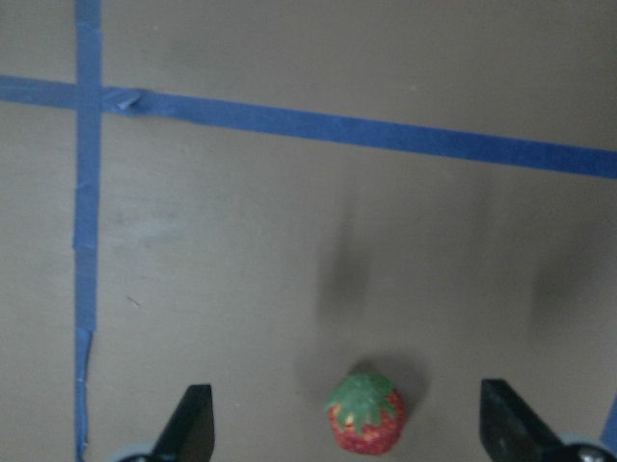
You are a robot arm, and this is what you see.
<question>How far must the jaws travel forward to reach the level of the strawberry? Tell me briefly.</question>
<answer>Around 11 millimeters to go.</answer>
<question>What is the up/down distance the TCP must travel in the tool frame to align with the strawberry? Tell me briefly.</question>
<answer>11 millimeters down in the tool frame.</answer>
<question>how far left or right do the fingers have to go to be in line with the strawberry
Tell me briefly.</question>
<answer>Best guess: 9 millimeters to the right.</answer>
